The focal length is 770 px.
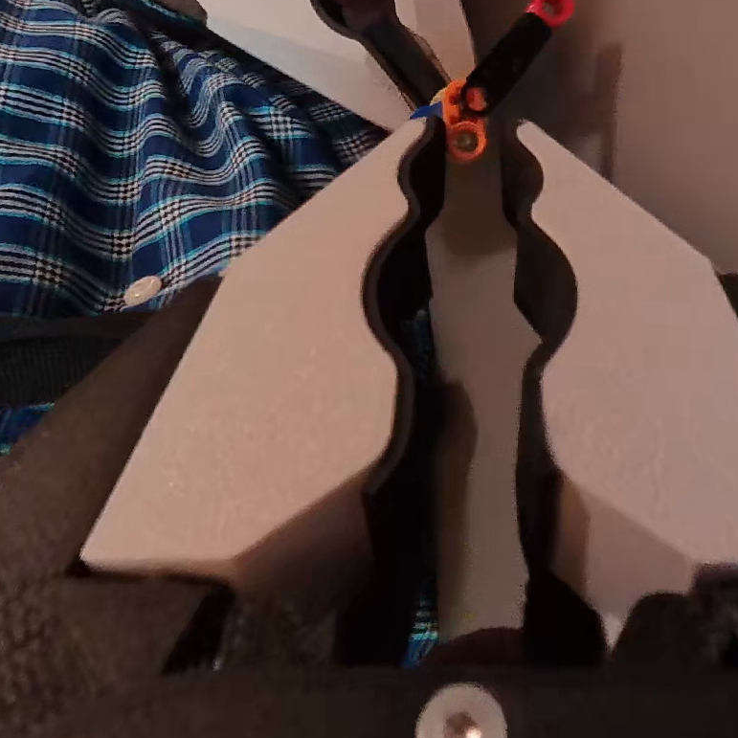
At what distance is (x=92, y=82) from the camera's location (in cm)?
25.2

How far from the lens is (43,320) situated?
0.205m

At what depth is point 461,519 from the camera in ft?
0.692

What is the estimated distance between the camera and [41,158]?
0.226m

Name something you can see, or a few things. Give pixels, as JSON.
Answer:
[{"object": "orange connector", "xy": [464, 126]}]

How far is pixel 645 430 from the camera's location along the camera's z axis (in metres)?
0.075

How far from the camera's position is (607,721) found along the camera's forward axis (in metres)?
0.055
